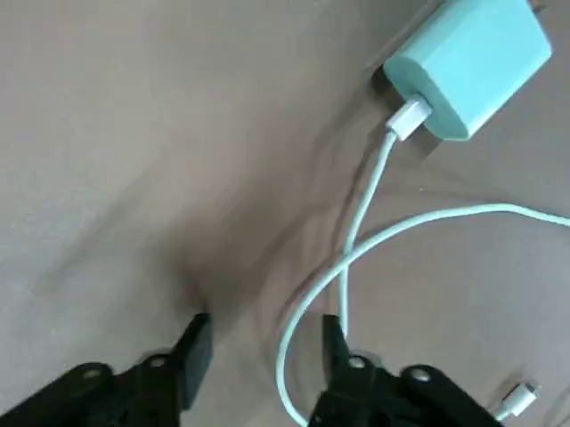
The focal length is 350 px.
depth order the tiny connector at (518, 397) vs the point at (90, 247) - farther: the tiny connector at (518, 397)
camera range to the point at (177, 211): 14.3 cm
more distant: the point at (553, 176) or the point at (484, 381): the point at (484, 381)
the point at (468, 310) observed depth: 18.5 cm
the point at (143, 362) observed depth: 10.6 cm
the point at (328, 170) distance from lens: 15.0 cm
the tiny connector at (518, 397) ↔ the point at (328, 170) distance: 18.7 cm
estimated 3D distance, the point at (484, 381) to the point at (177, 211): 19.9 cm
